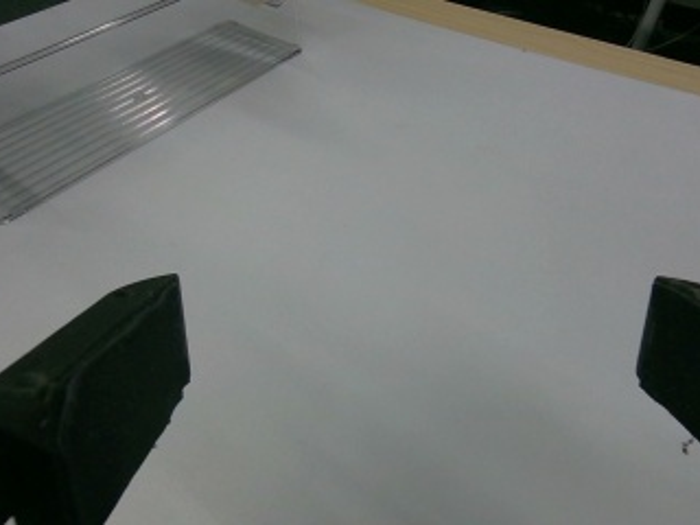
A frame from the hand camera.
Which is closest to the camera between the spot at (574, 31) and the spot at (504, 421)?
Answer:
the spot at (504, 421)
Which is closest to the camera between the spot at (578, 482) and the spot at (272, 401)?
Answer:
the spot at (578, 482)
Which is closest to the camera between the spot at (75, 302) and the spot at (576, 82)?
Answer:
the spot at (75, 302)
